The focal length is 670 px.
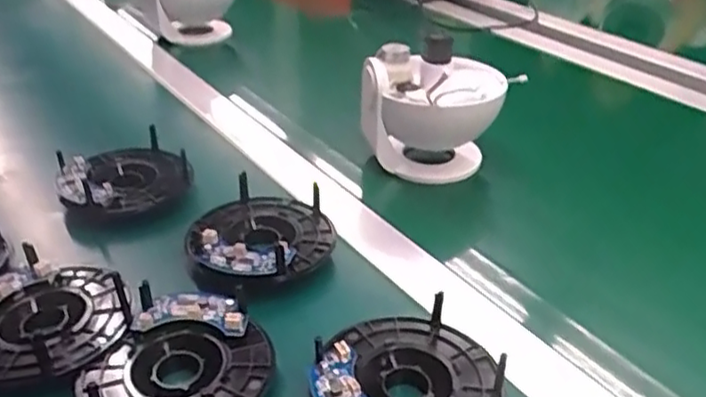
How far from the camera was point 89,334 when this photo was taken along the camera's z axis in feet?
1.253

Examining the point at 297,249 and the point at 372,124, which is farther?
the point at 372,124

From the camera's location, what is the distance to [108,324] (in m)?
0.387

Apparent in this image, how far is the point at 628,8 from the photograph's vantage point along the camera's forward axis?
130.5 centimetres

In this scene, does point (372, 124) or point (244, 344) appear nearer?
point (244, 344)

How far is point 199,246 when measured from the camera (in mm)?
447

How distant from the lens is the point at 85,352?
0.376 meters

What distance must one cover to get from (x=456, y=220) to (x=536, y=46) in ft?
1.733

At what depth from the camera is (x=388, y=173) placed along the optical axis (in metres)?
0.593

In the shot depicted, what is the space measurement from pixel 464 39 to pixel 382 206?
1.503ft

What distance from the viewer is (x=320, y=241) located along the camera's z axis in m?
0.473

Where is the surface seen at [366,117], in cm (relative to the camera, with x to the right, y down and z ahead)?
(1.2, -7.0, 58.4)

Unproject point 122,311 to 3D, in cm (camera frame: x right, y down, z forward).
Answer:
(-13.6, 6.6, 39.8)

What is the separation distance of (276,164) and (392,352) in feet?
2.643

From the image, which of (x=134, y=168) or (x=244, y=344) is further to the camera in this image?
(x=134, y=168)

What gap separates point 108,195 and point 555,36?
0.764 m

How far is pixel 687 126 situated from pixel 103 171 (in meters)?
1.027

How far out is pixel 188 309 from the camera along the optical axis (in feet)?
1.288

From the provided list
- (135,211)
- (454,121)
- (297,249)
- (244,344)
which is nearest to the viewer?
(244,344)

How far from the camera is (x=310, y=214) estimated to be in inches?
19.78

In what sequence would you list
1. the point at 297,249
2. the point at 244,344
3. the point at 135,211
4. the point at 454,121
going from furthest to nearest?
the point at 454,121 → the point at 135,211 → the point at 297,249 → the point at 244,344

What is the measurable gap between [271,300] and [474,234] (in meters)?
0.256

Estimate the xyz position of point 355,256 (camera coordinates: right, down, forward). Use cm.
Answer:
(0.2, 4.0, 46.8)
